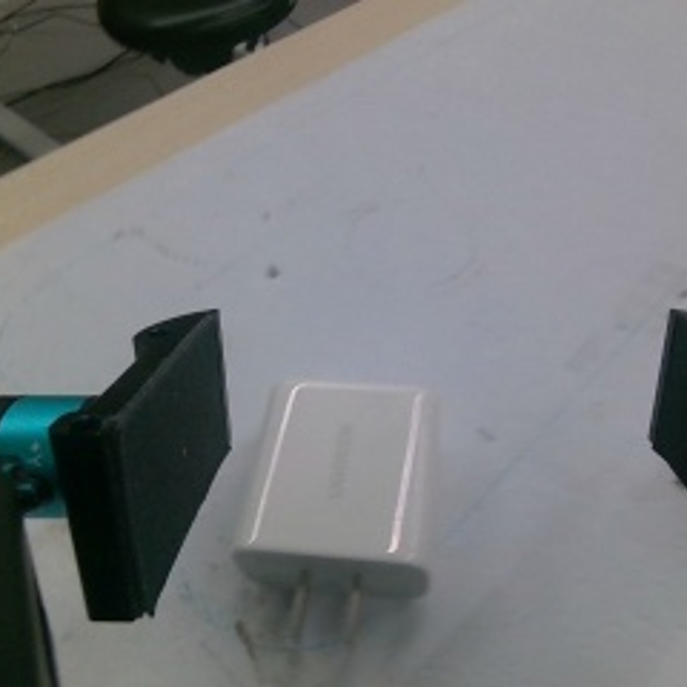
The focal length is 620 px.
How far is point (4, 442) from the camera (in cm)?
7.9
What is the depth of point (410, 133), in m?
0.287
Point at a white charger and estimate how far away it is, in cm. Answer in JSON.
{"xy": [342, 482], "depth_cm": 15.1}
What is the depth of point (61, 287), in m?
0.233
